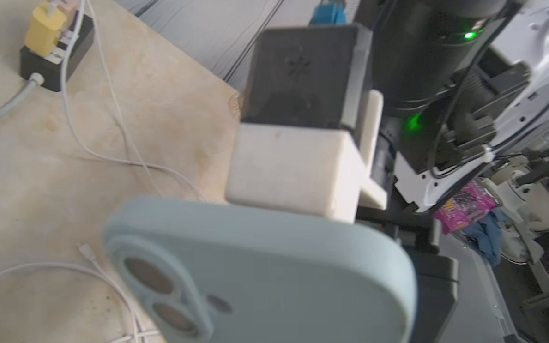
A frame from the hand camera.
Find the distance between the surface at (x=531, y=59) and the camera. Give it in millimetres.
239
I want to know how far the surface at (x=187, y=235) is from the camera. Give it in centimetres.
6.0
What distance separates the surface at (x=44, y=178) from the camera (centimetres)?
32.1
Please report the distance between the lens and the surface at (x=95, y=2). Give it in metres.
0.580
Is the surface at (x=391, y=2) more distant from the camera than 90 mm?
yes
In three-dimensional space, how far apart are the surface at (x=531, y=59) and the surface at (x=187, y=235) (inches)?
10.7
